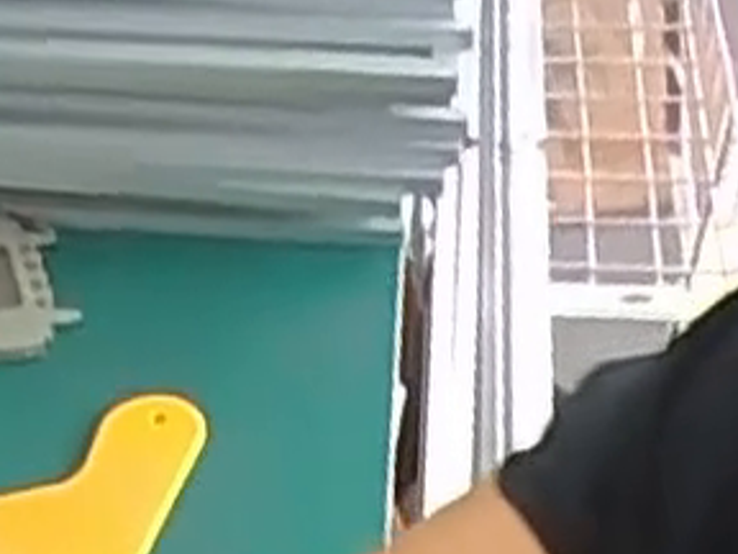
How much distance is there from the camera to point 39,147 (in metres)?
0.731

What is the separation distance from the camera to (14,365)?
690 millimetres

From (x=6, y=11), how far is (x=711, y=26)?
693mm

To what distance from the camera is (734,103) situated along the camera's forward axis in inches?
51.39

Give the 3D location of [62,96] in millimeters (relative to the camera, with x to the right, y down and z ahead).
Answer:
(-119, -70, 712)

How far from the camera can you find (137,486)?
2.113 ft

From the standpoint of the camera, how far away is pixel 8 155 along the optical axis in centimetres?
73.5

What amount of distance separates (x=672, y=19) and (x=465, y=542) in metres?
0.872

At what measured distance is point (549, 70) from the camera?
1.224 meters

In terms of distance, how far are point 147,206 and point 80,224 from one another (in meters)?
0.032

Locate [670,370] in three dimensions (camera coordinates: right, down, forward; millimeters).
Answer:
(68, 21, 407)

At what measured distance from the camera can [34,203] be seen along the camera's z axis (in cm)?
74.4

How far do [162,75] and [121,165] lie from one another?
0.048m

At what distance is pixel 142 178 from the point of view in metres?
0.729

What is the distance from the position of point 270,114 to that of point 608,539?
345 millimetres

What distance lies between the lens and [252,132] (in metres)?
0.711

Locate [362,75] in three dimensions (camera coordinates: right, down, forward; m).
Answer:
(-0.002, -0.075, 0.688)
